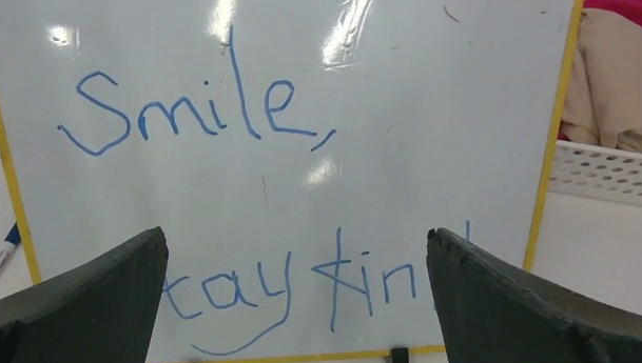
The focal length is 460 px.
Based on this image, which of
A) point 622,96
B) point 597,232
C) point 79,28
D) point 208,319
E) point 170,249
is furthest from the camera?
point 597,232

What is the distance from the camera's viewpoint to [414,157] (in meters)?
0.296

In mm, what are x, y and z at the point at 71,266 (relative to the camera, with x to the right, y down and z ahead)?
(-165, 56, 291)

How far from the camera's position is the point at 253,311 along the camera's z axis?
32.1 cm

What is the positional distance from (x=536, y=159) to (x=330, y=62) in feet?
0.501

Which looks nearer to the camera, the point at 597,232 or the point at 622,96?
the point at 622,96

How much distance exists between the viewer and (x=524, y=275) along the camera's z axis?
106 mm

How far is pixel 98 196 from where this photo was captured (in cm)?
27.7

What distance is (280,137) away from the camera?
0.279 metres

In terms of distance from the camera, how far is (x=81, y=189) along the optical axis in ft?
0.899

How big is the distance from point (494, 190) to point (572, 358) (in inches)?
9.97

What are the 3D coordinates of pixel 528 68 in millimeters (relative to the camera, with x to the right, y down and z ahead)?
(127, -69, 285)

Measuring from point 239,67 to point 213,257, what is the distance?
126mm

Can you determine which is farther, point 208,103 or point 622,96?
point 622,96

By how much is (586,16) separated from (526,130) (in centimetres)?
24.3

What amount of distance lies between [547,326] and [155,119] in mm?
239

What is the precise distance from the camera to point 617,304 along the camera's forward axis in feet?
1.363

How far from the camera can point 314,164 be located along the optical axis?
28.8 centimetres

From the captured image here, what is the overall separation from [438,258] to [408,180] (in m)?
0.165

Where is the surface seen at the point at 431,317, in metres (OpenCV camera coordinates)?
(0.082, 0.102, 0.342)

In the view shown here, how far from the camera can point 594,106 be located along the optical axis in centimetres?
43.1

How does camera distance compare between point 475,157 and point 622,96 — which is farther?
point 622,96

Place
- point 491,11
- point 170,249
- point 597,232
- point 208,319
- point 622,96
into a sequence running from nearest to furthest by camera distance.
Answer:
1. point 491,11
2. point 170,249
3. point 208,319
4. point 622,96
5. point 597,232
